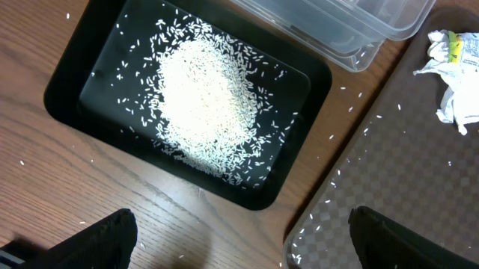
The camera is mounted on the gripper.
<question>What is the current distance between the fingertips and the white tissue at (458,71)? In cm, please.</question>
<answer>roughly 34.0 cm</answer>
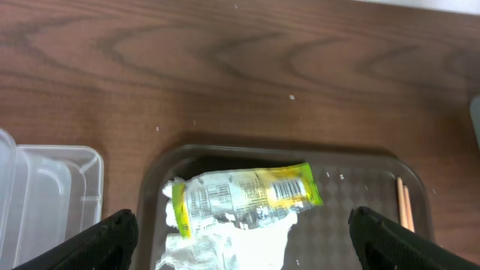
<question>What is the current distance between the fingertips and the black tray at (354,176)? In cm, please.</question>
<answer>roughly 21.7 cm</answer>
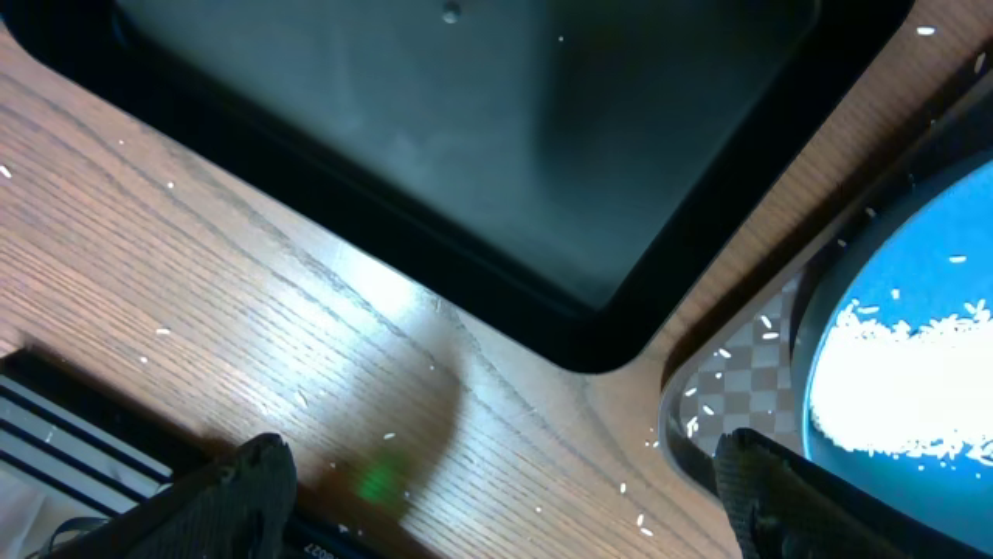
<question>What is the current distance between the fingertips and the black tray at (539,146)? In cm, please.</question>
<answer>roughly 15.2 cm</answer>
